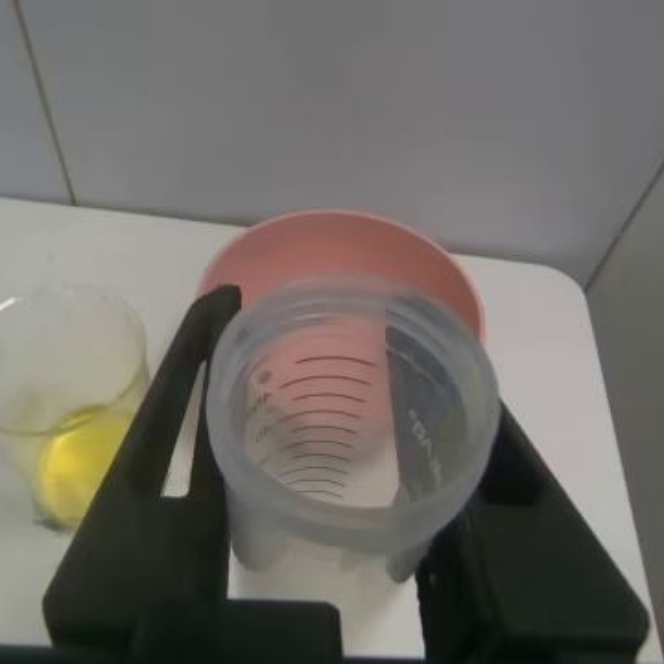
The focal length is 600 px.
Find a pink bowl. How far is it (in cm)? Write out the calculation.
Position in the image: (343, 249)
Opposite edges: (226, 247), (470, 283)
Size in pixels = sqrt((470 - 226)**2 + (283 - 247)**2) = 247 px
Actual size ~ 13.7 cm
Distance = focal length * actual size / size in pixels = 600 * 13.7 / 247 = 33.3 cm
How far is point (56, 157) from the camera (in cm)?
43.9
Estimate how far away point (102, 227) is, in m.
0.46
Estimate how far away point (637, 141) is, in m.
0.36
